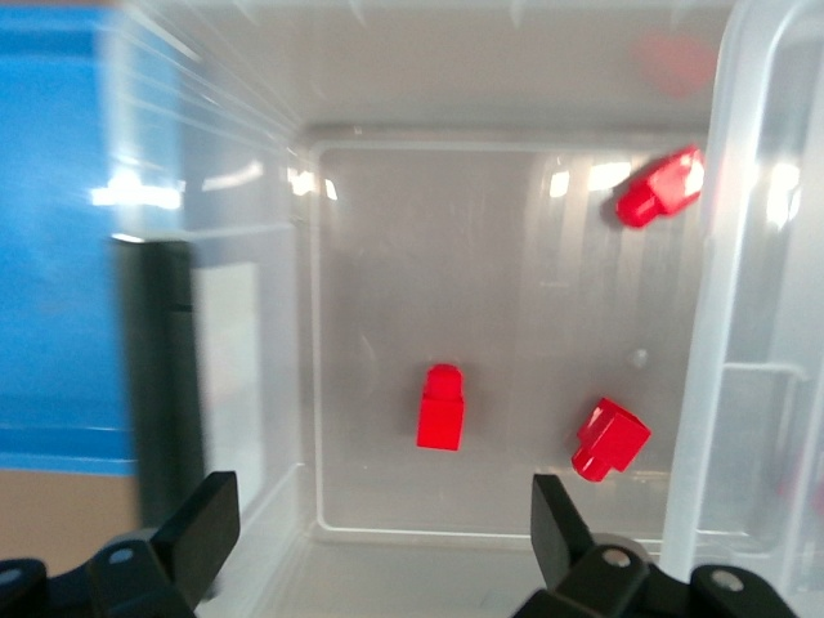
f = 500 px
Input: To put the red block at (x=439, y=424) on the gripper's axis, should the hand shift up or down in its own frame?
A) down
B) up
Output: A)
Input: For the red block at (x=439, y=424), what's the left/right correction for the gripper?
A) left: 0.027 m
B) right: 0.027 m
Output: B)
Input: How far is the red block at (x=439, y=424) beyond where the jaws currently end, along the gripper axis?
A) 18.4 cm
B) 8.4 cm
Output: A)
